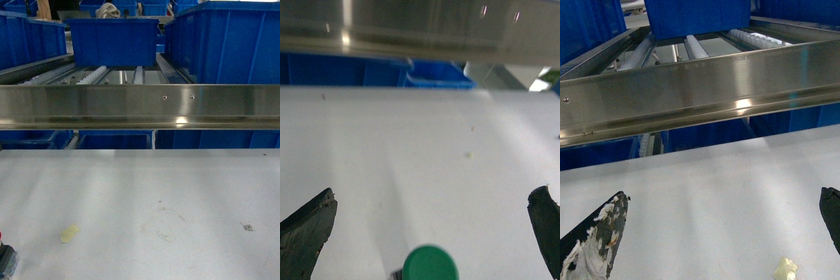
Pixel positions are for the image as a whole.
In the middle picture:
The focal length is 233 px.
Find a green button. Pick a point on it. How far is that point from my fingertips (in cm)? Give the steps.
Where the fingertips would meet: at (430, 195), depth ~ 10.1 cm
Green button: at (430, 265), depth ~ 16.3 cm
Ahead = object depth - fingertip depth = 16.3 - 10.1 = 6.2 cm
Right of the fingertips ~ 0.6 cm
Down from the fingertips ~ 6.4 cm
Total distance = sqrt(ahead**2 + right**2 + down**2) = sqrt(6.2**2 + 0.6**2 + 6.4**2) = 8.9 cm
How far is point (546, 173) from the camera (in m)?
0.369
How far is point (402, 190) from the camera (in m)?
0.289
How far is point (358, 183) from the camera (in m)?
0.285
